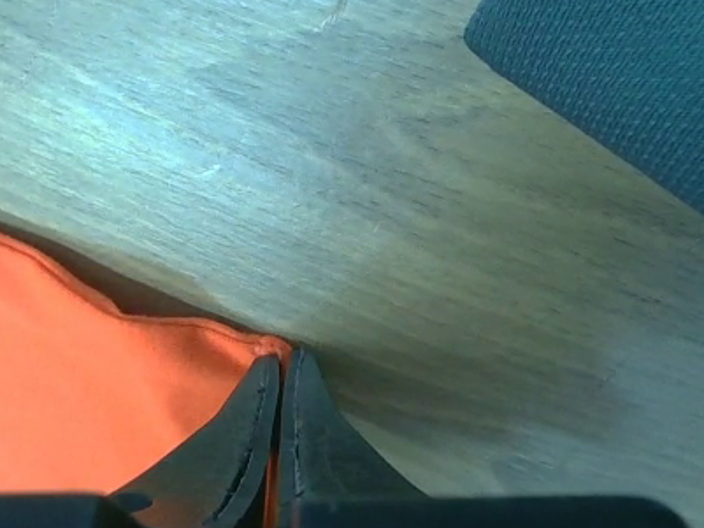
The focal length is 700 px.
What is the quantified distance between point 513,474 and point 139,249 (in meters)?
0.094

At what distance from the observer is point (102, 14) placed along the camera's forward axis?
0.132 meters

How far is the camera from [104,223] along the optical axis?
0.152m

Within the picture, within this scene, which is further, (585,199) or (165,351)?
(165,351)

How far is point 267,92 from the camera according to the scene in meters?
0.129

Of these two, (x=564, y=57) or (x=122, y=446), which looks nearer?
(x=564, y=57)

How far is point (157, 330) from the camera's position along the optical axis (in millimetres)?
155

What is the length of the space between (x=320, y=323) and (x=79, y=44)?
0.075 metres

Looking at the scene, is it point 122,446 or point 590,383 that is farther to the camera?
point 122,446

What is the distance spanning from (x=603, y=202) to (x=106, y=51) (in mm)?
98

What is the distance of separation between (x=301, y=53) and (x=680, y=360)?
3.45 inches

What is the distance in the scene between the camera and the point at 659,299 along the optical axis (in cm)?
12.4

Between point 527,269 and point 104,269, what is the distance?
9.4cm

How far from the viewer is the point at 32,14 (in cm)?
13.7

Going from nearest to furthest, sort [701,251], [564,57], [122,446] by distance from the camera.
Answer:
[564,57] → [701,251] → [122,446]

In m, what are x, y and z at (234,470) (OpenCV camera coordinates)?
(-0.014, 0.025, 0.084)

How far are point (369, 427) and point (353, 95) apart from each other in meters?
0.072

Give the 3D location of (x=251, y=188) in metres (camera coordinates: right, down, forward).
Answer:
(-0.020, -0.015, 0.138)

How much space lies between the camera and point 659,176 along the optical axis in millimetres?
83

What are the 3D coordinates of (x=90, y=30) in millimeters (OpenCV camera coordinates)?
(-52, -46, 134)

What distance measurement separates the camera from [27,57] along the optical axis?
141 mm

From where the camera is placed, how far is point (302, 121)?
130 mm

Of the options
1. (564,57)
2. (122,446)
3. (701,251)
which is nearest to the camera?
(564,57)
